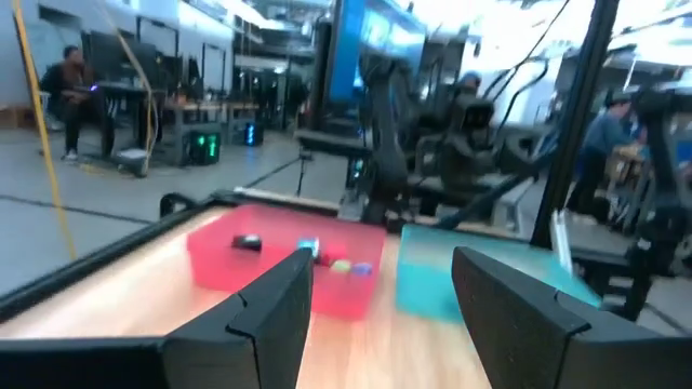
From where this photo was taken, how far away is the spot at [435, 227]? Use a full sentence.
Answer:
The spot at [435, 227] has a depth from the camera of 74.9 centimetres.
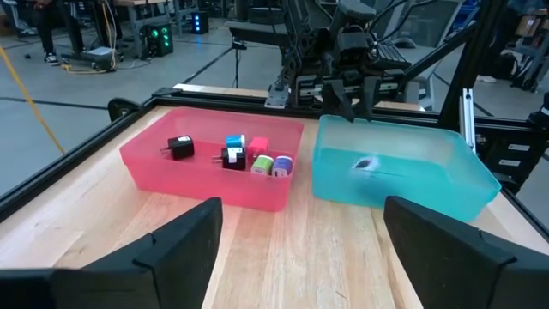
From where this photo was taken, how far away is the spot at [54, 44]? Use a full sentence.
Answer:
The spot at [54, 44] has a depth from the camera of 410.9 centimetres.
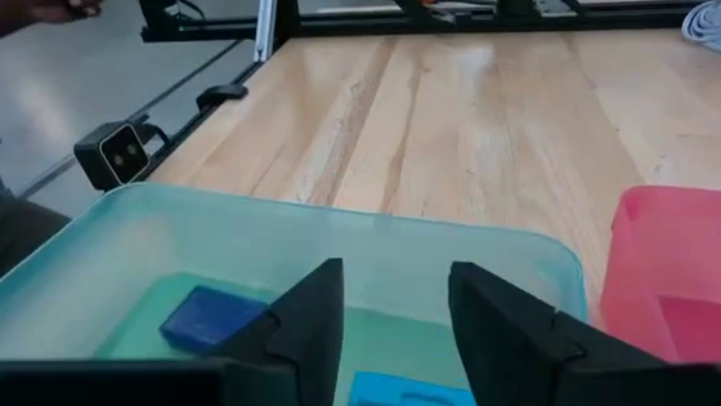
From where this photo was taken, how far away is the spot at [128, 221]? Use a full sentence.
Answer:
The spot at [128, 221] has a depth from the camera of 24.7 centimetres.
